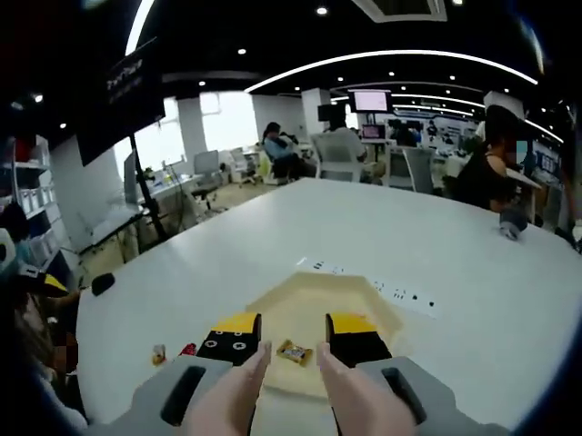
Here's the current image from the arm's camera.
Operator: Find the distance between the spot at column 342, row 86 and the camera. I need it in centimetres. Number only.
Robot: 487.2
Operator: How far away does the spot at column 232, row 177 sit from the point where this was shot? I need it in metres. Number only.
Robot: 4.579
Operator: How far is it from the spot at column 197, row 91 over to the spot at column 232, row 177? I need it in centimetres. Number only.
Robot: 264.8
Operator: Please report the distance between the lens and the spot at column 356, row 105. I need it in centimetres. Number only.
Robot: 215.2
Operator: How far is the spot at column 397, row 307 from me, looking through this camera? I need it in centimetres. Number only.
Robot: 25.3
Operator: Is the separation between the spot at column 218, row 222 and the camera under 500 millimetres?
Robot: no
